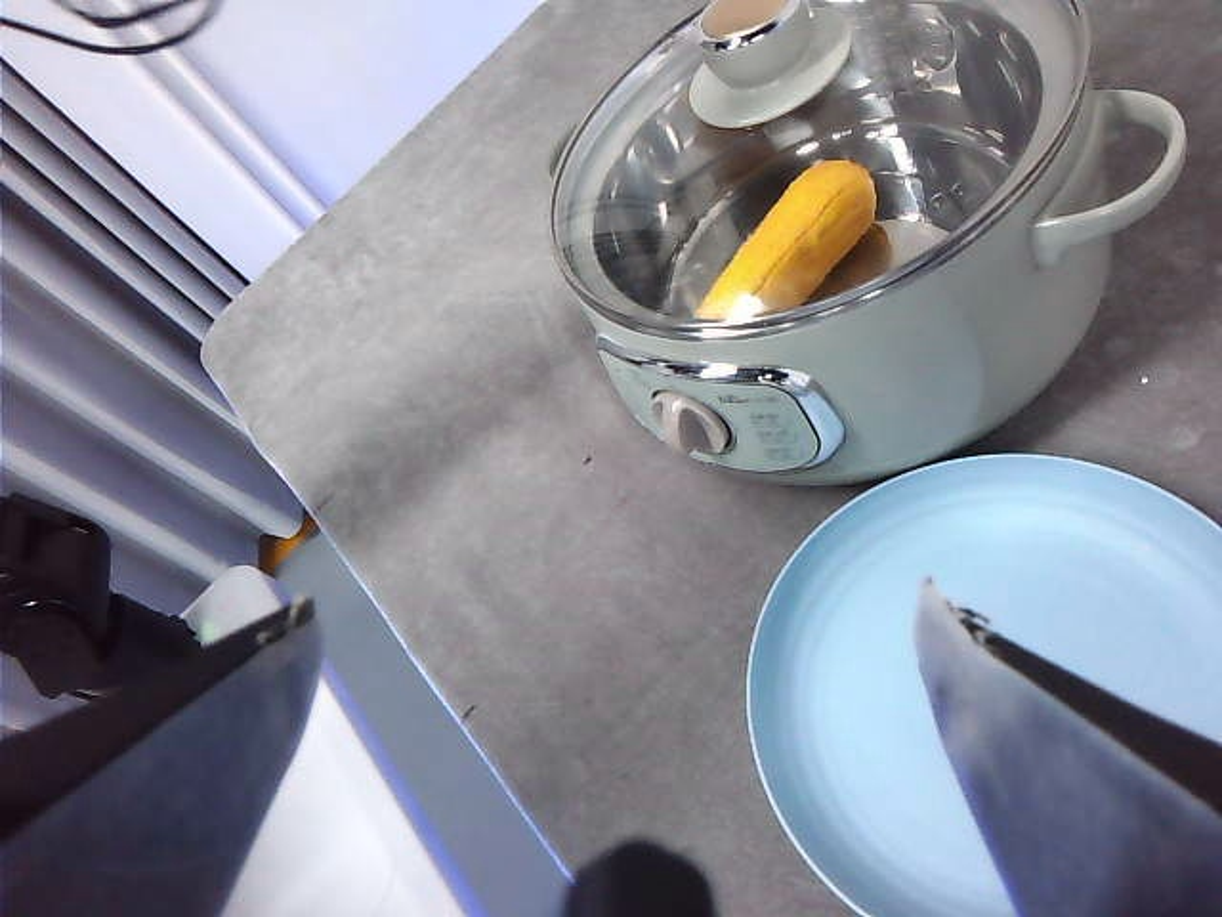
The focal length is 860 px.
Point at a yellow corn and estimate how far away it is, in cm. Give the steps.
Location: (793, 241)
Opposite edges: (760, 224), (824, 282)
Size in pixels = √((824 − 760)² + (282 − 224)²) = 86 px
Actual size ≈ 4.4 cm
Depth = focal length × actual size / size in pixels = 860 × 4.4 / 86 = 44.0 cm
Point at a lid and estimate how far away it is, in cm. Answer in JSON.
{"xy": [955, 94], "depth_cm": 43.5}
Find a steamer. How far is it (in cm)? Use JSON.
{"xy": [898, 383], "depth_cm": 34.8}
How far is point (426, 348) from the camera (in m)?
0.650
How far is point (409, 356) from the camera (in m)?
0.654
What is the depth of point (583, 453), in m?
0.523
